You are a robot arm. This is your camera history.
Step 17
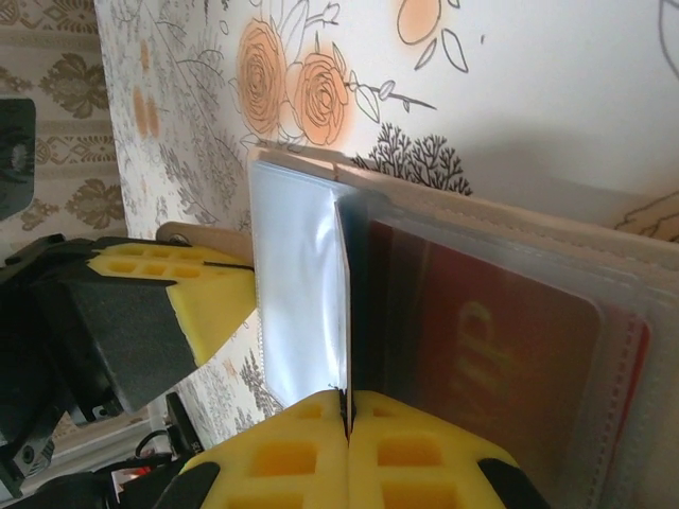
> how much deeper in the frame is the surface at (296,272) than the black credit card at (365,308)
0.029 metres
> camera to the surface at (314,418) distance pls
0.077 metres
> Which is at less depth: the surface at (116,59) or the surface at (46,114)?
the surface at (116,59)
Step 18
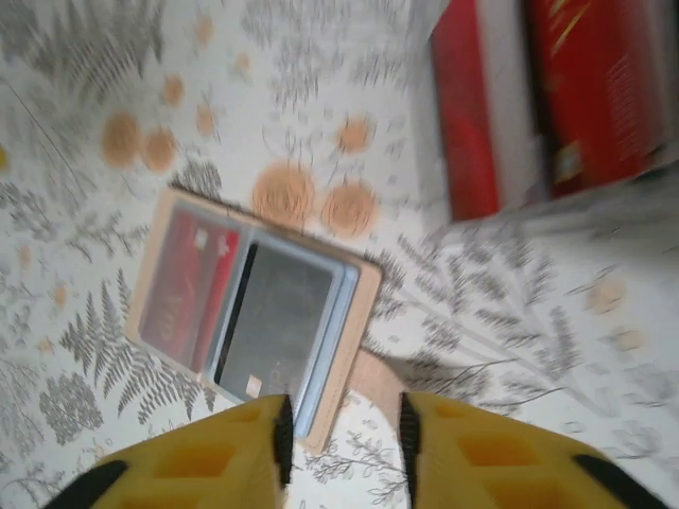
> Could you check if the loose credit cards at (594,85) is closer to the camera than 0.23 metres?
yes
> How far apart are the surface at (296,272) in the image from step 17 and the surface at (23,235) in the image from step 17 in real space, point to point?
0.502 metres
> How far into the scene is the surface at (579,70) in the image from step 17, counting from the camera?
0.065 metres
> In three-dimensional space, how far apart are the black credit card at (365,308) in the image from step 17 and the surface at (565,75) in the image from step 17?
0.073 metres
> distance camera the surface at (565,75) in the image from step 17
0.067 metres
